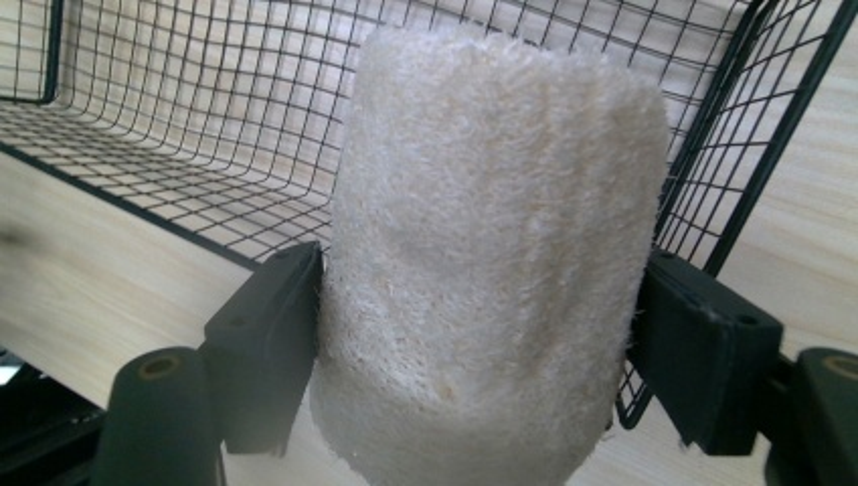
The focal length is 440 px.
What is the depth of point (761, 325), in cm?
6.4
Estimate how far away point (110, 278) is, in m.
0.300
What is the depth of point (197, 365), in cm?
6.3
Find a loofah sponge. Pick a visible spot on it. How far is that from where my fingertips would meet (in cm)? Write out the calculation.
Where the fingertips would meet: pixel (463, 268), depth ≈ 11.2 cm
Loofah sponge: pixel (498, 183), depth ≈ 6.3 cm
Forward = object depth - fingertip depth = 6.3 - 11.2 = -4.9 cm
Right of the fingertips ≈ 0.1 cm
Down from the fingertips ≈ -1.5 cm
Straight-line distance = √(forward² + right² + down²) = √((-4.9)² + 0.1² + (-1.5)²) = 5.1 cm
